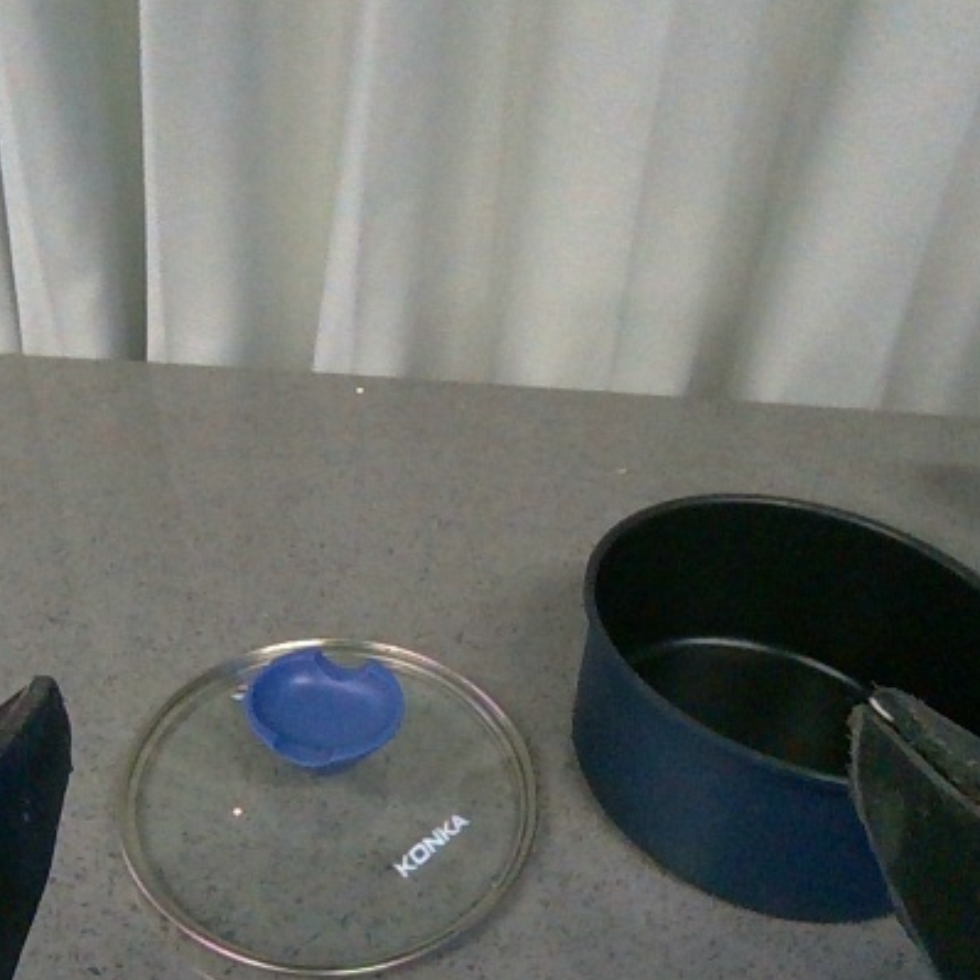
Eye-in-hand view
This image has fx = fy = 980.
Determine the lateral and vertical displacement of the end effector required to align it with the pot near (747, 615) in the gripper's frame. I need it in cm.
Move 17.9 cm right and 20.9 cm down.

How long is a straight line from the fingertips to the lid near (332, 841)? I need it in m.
Close to 0.299 m.

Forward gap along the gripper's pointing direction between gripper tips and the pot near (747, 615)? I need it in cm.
The pot near (747, 615) is 30.6 cm ahead.

